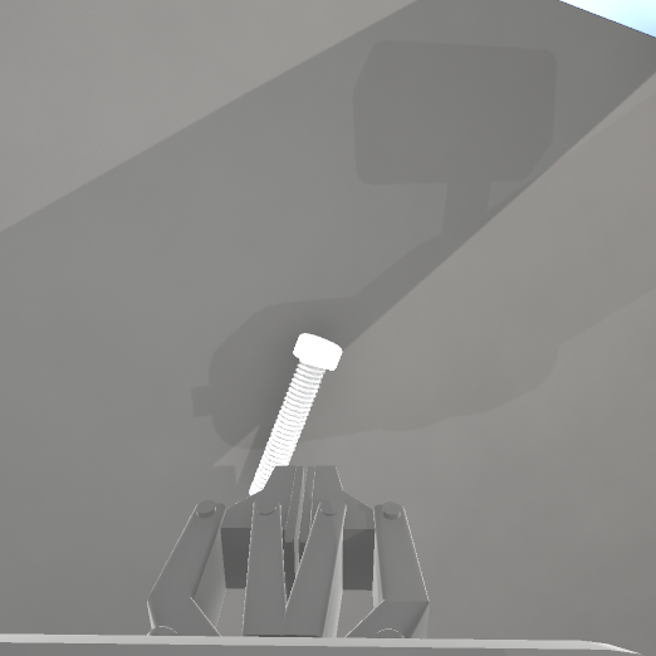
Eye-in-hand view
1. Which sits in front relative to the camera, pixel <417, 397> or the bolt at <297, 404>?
the bolt at <297, 404>
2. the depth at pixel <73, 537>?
0.144 m
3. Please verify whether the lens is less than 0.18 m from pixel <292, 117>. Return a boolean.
true
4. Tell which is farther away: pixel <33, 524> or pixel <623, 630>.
pixel <623, 630>
